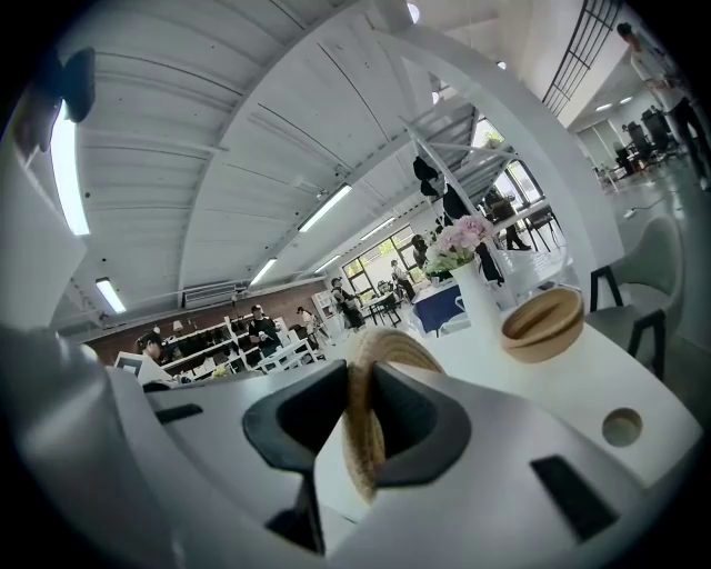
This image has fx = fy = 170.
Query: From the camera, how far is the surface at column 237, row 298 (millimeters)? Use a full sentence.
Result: The range from the camera to the surface at column 237, row 298 is 3956 millimeters.
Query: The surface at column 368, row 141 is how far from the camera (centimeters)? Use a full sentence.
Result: The camera is separated from the surface at column 368, row 141 by 199.8 centimeters.
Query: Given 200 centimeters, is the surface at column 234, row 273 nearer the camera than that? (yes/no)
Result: no
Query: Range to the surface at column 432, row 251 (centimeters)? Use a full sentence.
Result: The surface at column 432, row 251 has a depth from the camera of 43.6 centimeters.
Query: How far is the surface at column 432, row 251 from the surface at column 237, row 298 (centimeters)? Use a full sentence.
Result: The surface at column 432, row 251 and the surface at column 237, row 298 sit about 504.9 centimeters from each other.
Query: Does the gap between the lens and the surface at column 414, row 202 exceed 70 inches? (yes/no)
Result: yes
